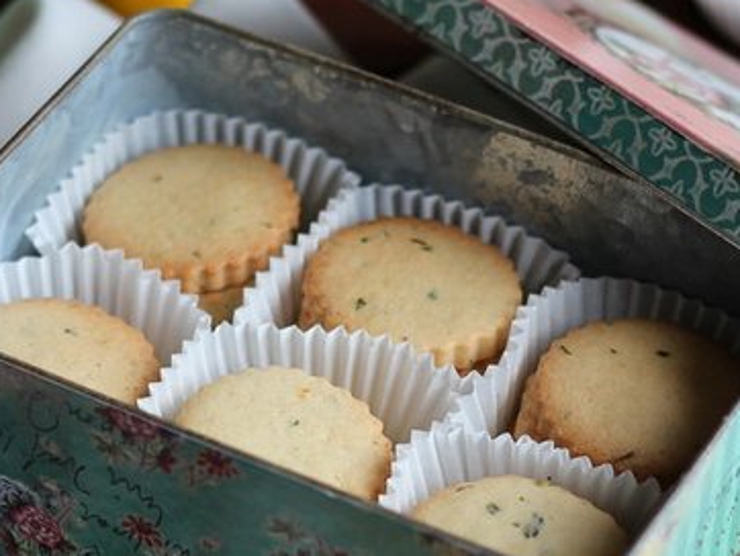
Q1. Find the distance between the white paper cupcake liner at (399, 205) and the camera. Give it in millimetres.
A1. 836 millimetres, roughly.

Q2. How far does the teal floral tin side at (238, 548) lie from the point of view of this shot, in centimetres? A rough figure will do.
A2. 73 centimetres from the camera.

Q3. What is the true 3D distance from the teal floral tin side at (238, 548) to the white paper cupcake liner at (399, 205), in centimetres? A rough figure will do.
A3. About 14 centimetres apart.

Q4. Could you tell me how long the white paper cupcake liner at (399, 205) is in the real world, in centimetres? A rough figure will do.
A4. Somewhere around 7 centimetres.

